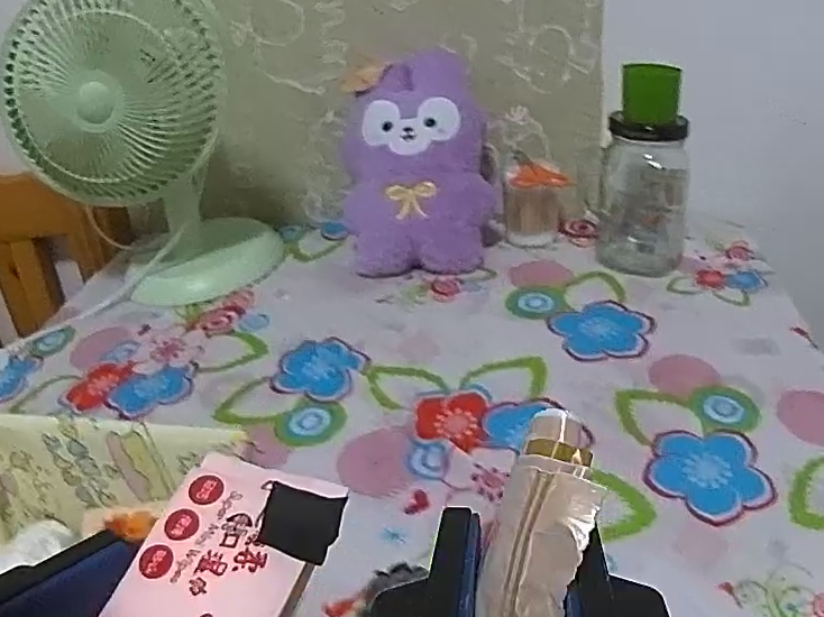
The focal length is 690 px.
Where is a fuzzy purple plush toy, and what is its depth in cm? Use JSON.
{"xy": [415, 163], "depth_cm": 60.8}
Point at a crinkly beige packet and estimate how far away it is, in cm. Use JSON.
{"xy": [537, 541], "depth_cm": 10.4}
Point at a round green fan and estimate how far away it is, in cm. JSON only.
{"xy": [116, 107], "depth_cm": 46.0}
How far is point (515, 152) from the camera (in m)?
0.707
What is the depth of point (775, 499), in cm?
38.8
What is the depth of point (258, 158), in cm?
72.2
